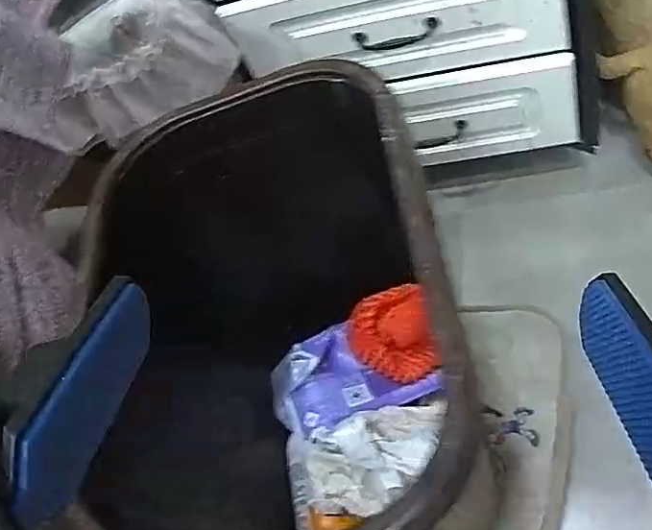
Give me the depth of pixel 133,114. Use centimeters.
82.1 cm
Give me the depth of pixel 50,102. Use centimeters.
38.3 cm
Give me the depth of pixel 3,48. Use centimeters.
34.0 cm
